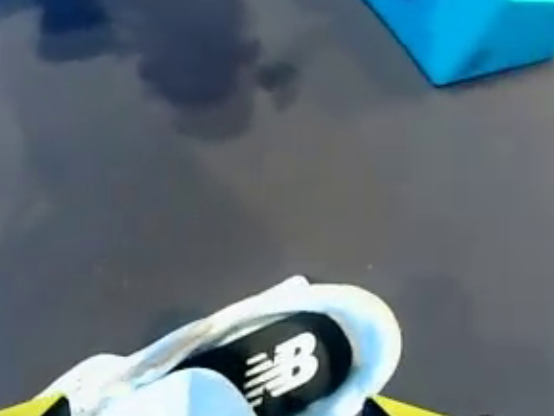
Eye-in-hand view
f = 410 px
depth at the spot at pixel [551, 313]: 33 cm
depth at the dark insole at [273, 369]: 22 cm
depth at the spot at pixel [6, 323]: 24 cm
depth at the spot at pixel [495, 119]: 40 cm
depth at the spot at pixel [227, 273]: 29 cm
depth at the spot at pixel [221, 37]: 36 cm
